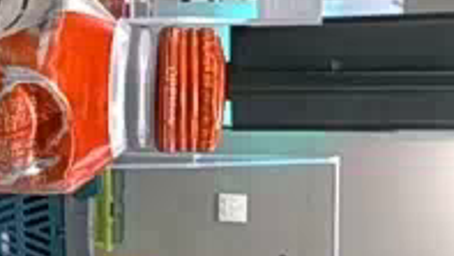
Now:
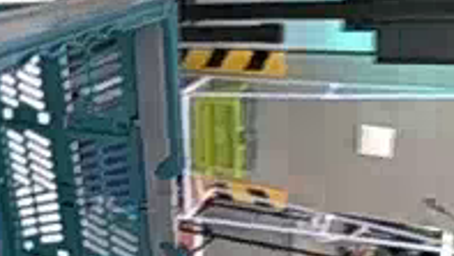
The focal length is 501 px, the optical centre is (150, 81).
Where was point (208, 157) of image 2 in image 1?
hidden
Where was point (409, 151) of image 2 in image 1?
[261, 215]
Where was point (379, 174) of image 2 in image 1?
[237, 238]
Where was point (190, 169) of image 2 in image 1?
hidden
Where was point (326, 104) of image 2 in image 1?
[188, 174]
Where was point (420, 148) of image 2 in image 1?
[270, 211]
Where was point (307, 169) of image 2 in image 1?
[173, 238]
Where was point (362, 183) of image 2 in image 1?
[223, 248]
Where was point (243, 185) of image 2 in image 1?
out of view
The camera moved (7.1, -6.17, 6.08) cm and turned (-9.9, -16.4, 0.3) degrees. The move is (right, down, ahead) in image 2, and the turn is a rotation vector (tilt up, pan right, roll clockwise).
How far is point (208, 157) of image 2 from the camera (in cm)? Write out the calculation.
Same point in image 1: hidden, so can't triangulate
Depth by eye ~ 206.6 cm
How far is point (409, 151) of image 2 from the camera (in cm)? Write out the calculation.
Same point in image 1: (261, 215)
Lens distortion: small
With the camera's turn undone = (261, 215) rotated by (9.9, 16.4, -0.3) degrees = (421, 134)
Disparity in y = 134 - 151 = -17 px
Pixels from centre = 134 - 81 = 53 px
Depth = (focal length * move down - pixels from centre * move ahead) / disparity = (501 * (-6.17) - 53 * 6.08) / (-17) = (-3091.17 - 322.24) / (-17) = -3413.41 / (-17) = 200.8 cm
